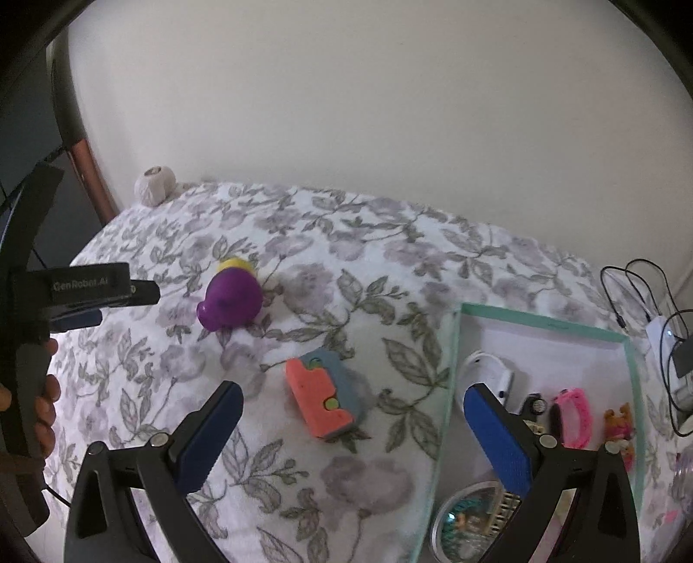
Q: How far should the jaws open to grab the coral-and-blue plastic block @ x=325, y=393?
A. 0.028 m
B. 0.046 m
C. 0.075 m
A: B
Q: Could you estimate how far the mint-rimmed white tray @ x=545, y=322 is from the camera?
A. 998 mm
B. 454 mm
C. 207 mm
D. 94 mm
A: C
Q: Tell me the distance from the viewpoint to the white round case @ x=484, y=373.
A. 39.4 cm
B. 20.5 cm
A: B
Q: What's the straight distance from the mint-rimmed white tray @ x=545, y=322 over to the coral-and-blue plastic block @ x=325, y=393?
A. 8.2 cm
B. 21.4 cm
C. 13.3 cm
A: B
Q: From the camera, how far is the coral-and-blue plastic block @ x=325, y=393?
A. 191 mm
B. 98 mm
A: A
